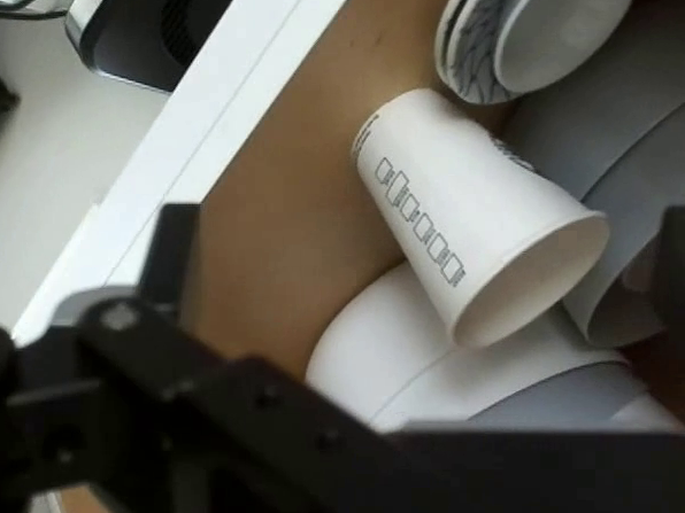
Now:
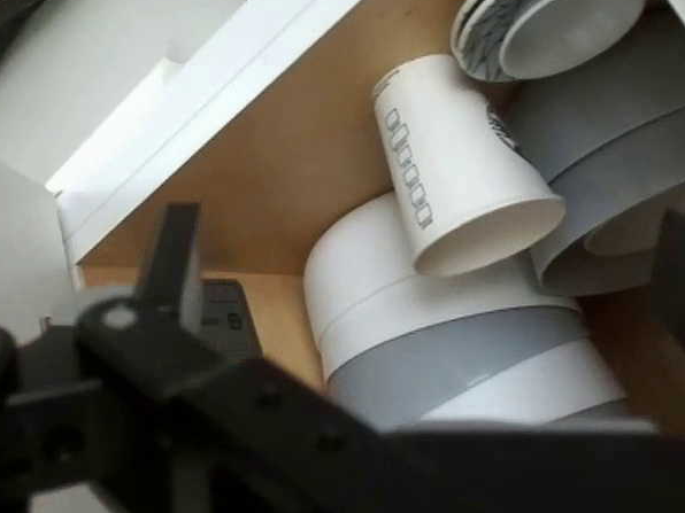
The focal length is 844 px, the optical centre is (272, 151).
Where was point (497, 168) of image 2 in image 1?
[523, 194]
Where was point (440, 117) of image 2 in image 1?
[441, 153]
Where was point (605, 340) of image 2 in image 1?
[664, 392]
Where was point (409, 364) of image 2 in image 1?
hidden
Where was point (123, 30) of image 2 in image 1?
[44, 188]
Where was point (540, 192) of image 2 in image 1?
[579, 211]
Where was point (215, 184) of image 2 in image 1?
hidden
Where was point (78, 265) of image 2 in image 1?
hidden
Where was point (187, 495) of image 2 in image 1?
on the gripper
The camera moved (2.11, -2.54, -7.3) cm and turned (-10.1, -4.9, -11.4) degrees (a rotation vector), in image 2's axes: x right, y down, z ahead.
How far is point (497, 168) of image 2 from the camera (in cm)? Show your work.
Match in image 1: (523, 194)
Lens distortion: small
With the camera's turn undone = (523, 194) rotated by (10.1, 4.9, 11.4) degrees = (605, 103)
Disparity in x = 605 - 497 = 108 px
Pixels from centre = 605 - 272 = 333 px
Depth = (focal length * move right - pixels from centre * move ahead) / disparity = (844 * 2.11 - 333 * (-7.3)) / 108 = (1780.84 - (-2430.9)) / 108 = 4211.74 / 108 = 39.0 cm
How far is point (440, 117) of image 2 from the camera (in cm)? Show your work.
Match in image 1: (441, 153)
Lens distortion: small
With the camera's turn undone = (441, 153) rotated by (10.1, 4.9, 11.4) degrees = (531, 44)
Disparity in x = 531 - 440 = 91 px
Pixels from centre = 531 - 272 = 259 px
Depth = (focal length * move right - pixels from centre * move ahead) / disparity = (844 * 2.11 - 259 * (-7.3)) / 91 = (1780.84 - (-1890.7)) / 91 = 3671.54 / 91 = 40.3 cm
